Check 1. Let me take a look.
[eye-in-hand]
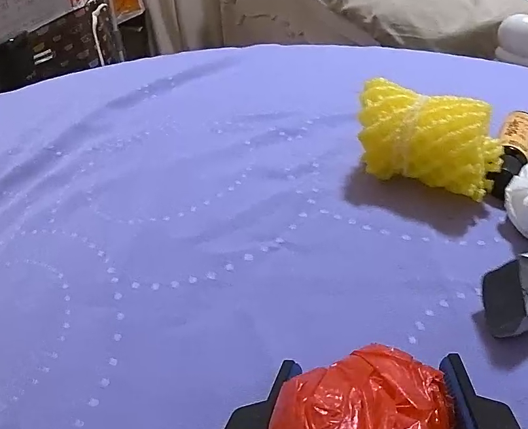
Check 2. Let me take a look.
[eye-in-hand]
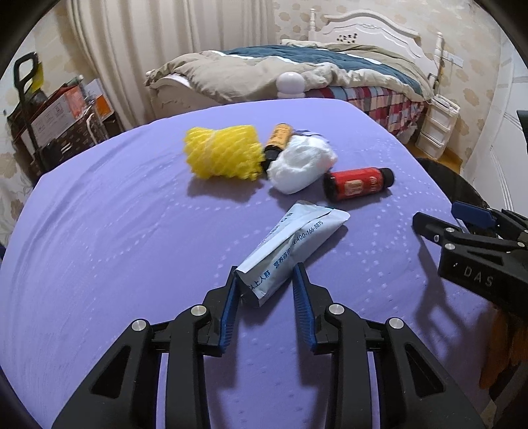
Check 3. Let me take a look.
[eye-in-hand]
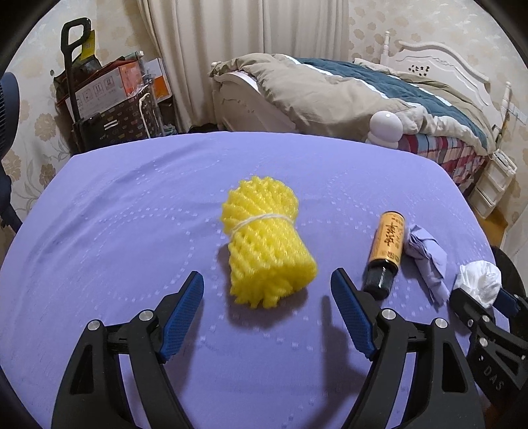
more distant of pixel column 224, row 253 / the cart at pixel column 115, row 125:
the cart at pixel column 115, row 125
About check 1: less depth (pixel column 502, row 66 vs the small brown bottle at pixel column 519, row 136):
the small brown bottle at pixel column 519, row 136
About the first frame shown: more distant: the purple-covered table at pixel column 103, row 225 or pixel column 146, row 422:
the purple-covered table at pixel column 103, row 225
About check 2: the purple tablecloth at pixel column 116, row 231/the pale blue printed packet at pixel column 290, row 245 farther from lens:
the purple tablecloth
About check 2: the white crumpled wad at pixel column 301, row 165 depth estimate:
14.4cm
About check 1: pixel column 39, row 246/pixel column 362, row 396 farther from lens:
pixel column 39, row 246
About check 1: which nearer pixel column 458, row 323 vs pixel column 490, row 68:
pixel column 458, row 323
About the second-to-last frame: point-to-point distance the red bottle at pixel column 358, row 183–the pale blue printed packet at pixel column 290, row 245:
8.3cm
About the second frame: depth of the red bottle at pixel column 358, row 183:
14.9cm
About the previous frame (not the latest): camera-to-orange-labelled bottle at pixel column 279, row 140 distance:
18.9cm
